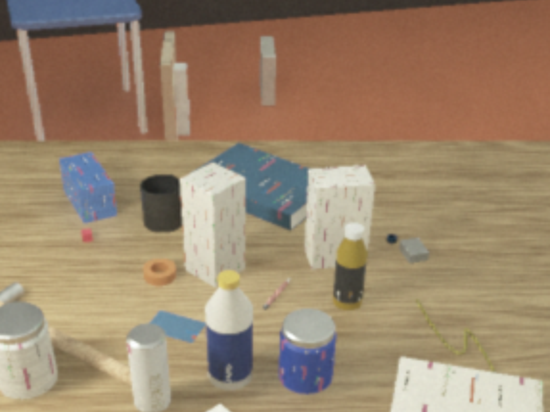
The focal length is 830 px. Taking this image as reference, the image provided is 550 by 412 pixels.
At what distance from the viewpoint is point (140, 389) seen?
3.818 feet

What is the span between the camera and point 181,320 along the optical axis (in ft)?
4.486

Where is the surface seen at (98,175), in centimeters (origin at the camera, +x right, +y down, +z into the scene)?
(-33.3, -5.6, 161.0)

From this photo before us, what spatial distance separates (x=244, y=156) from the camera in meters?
1.765

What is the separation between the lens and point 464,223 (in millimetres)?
1636

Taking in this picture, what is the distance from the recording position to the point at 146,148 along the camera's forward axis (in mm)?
1855

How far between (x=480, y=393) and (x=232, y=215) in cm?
50.5

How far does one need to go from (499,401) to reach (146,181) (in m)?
0.781

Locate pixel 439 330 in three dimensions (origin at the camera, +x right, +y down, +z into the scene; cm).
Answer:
(27.3, 20.6, 136.1)

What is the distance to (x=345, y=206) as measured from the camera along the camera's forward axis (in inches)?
56.50

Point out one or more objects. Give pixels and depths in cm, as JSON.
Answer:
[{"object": "card", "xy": [179, 326], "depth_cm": 135.5}, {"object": "hammer", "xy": [58, 338], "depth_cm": 129.1}, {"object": "mug", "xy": [161, 209], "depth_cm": 155.4}]

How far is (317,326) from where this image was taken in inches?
47.19

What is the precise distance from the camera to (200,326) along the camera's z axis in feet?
4.449
